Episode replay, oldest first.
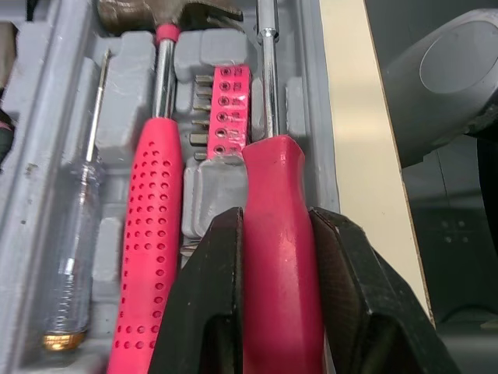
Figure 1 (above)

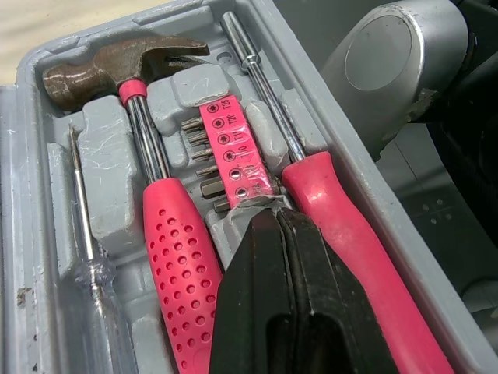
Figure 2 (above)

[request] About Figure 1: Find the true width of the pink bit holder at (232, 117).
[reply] approximately 1.7 cm
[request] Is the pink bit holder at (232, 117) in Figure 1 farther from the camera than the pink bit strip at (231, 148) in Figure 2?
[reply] yes
